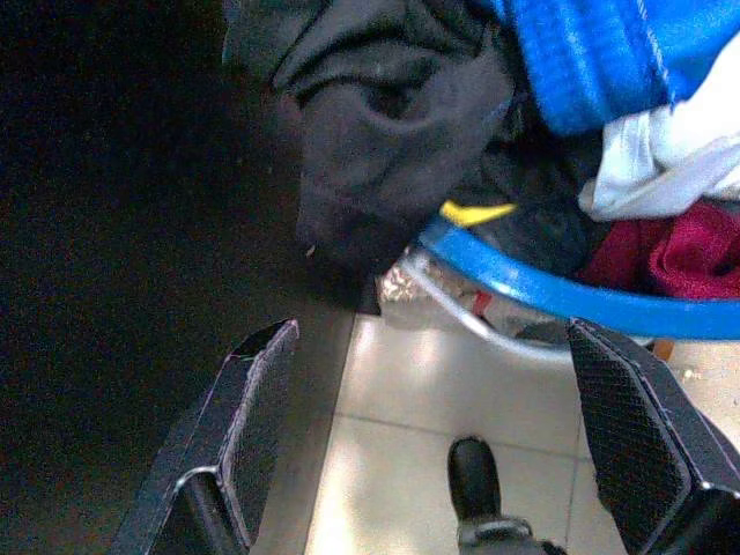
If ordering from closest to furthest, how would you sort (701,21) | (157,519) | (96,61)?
1. (157,519)
2. (701,21)
3. (96,61)

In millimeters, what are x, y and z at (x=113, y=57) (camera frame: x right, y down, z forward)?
(-96, -80, 169)

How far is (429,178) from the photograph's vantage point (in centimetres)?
16.6

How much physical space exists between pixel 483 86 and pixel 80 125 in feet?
0.466

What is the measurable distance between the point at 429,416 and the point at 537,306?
20.47 inches

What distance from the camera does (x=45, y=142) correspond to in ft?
0.488

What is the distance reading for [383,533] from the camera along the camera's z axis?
64.6 centimetres

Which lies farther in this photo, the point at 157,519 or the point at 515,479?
the point at 515,479

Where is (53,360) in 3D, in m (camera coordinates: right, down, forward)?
(-0.117, 0.031, 0.165)

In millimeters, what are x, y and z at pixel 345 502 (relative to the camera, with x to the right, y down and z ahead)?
(-44, 328, 661)

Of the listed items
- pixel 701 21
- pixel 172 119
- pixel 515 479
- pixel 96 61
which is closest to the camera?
pixel 701 21

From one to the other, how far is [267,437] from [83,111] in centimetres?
14.0

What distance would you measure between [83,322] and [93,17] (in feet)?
0.358

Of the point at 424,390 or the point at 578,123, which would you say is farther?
the point at 424,390

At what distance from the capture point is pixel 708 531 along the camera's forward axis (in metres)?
0.066

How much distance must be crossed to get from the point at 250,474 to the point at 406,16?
0.503 ft

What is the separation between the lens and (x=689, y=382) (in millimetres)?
618

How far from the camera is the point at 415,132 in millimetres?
155

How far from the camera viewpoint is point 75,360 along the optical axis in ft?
0.575

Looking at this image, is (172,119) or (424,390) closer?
(172,119)

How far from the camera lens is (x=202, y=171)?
9.34 inches

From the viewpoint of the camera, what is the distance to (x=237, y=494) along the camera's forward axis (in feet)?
0.240
